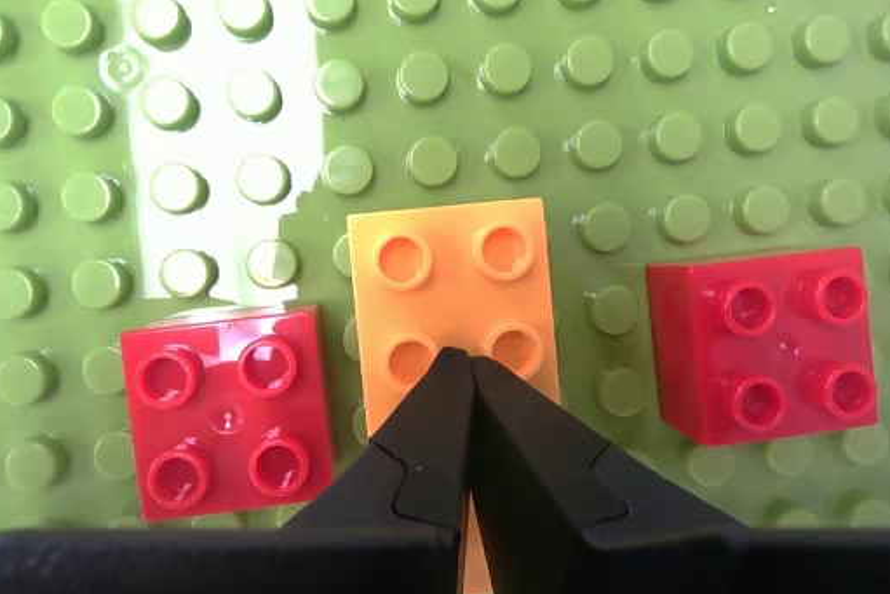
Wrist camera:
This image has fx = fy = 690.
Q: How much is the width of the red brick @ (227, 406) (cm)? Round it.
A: 3 cm
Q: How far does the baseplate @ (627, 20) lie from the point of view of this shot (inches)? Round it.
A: 5 in
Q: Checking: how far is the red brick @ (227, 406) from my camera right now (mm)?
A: 98 mm
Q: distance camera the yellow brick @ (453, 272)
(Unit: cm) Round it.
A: 10 cm
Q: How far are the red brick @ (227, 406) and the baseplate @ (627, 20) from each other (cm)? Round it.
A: 9 cm
